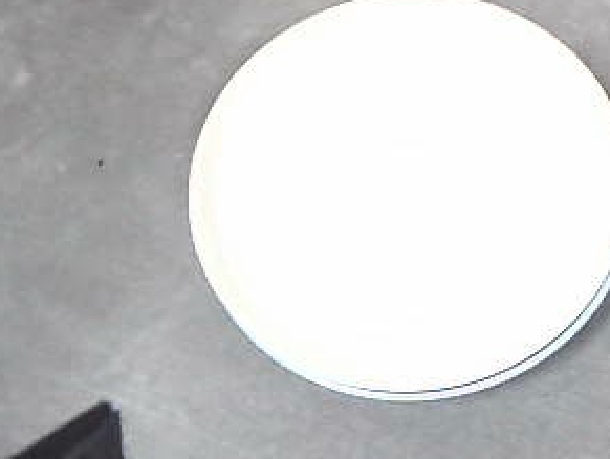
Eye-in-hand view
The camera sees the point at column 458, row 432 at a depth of 40.5 centimetres.
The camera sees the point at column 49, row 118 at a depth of 52.1 centimetres.
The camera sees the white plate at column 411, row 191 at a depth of 45.7 centimetres.
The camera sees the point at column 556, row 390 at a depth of 40.5 centimetres.
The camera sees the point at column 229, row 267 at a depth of 44.9 centimetres.
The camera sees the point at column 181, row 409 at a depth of 43.4 centimetres.
